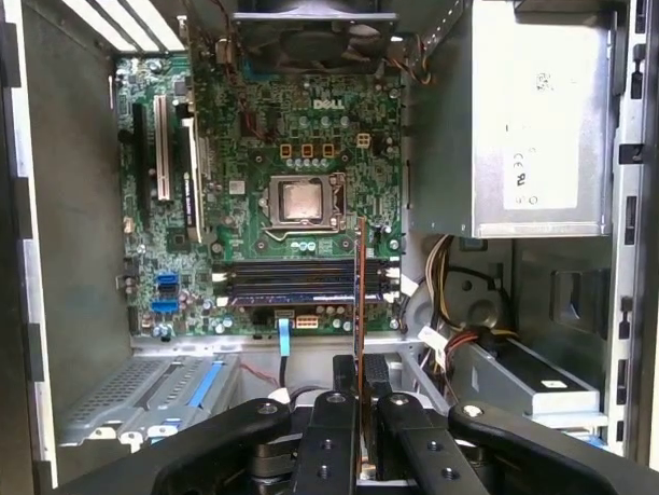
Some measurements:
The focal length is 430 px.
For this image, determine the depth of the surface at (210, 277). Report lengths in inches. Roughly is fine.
Around 15 in
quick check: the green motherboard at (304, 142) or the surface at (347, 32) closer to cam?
The surface at (347, 32)
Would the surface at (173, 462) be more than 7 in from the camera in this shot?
No
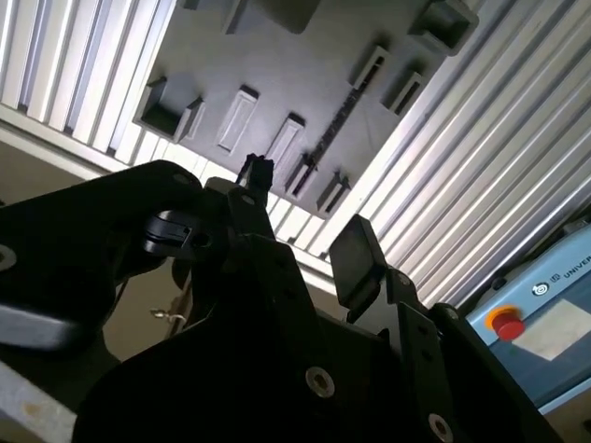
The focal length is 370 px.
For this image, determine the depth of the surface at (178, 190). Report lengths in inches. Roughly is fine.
Around 4 in
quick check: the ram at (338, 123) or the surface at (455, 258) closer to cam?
The ram at (338, 123)
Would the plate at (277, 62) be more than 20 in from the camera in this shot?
No
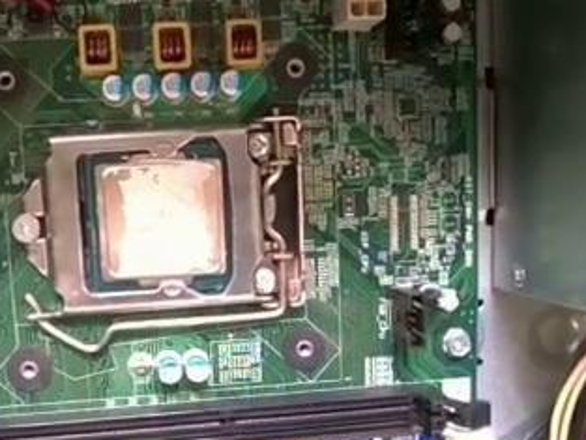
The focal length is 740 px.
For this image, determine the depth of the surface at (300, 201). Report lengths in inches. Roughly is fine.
Around 8 in
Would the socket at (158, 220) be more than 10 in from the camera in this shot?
No
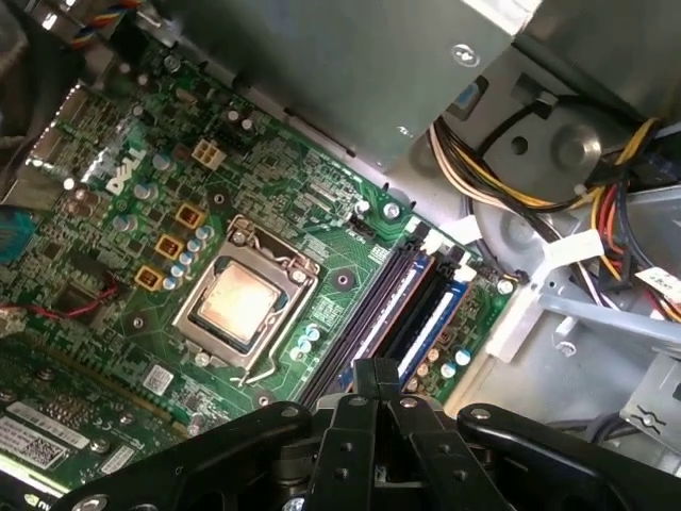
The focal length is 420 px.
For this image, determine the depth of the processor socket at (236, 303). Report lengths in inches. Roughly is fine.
Around 8 in
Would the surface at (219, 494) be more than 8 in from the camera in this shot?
No
